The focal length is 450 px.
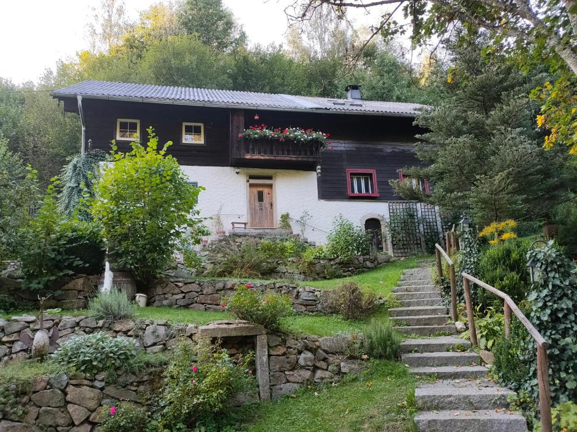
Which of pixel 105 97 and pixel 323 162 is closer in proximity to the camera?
pixel 105 97

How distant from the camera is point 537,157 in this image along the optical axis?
10.1 meters

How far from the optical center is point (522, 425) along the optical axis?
477 centimetres

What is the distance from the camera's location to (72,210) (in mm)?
12383

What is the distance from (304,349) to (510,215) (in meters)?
6.16

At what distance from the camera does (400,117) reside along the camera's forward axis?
16.8 metres

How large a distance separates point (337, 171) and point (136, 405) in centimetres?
1197

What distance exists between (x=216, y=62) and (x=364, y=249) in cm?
1653

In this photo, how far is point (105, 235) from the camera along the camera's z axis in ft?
28.4

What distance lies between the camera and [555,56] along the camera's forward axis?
6695 millimetres

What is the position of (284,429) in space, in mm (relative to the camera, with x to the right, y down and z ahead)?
(-50, 2529, 5363)

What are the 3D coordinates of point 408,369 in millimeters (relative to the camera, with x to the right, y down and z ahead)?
(1640, 2111, 6211)

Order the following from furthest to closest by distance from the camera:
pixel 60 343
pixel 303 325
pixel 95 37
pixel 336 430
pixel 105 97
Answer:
pixel 95 37 → pixel 105 97 → pixel 303 325 → pixel 60 343 → pixel 336 430

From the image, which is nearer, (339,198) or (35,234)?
(35,234)

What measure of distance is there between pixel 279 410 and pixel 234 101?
11271 mm

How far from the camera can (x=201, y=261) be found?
32.3 ft

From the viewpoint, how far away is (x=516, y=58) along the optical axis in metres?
7.34

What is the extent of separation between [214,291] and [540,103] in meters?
8.49

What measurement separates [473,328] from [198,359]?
4.06m

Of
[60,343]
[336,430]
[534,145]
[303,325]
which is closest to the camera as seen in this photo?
[336,430]

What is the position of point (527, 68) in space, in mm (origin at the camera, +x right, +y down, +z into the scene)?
(3820, -2359, 7258)

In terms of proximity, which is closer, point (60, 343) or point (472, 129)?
point (60, 343)

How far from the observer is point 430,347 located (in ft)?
22.2
